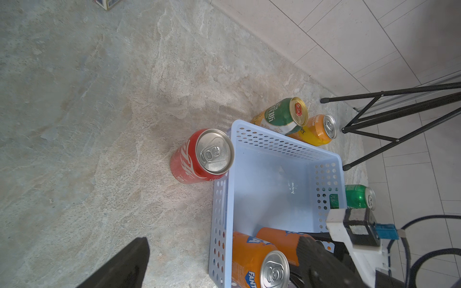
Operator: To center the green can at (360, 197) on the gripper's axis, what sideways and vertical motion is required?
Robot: 12.8 inches to the right; 6.9 inches down.
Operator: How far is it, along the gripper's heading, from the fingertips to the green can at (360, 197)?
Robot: Around 9.1 inches.
